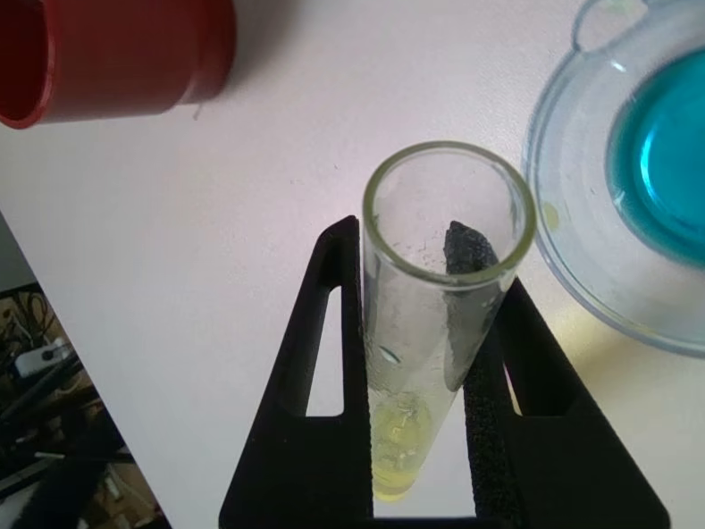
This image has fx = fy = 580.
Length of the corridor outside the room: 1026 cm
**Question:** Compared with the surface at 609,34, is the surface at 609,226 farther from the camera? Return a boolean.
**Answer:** True

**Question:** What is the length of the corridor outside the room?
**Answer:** 1026 cm

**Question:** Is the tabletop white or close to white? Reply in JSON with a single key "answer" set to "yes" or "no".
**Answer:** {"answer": "yes"}

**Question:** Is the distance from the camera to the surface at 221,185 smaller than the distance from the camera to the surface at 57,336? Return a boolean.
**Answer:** True

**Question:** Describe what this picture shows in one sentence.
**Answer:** A black gripper holds a clear glass tube with a little yellow liquid in it over a white table, with a red container and a clear round dish with something bright blue in it nearby.

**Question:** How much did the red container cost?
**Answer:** I can't tell its price from a photo.

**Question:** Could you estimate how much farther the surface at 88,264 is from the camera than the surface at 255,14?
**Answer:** 6.0 in.

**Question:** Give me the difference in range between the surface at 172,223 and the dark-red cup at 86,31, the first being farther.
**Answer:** 5.3 in.

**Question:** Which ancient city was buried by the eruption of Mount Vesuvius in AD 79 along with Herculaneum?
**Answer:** Pompeii was buried along with Herculaneum.

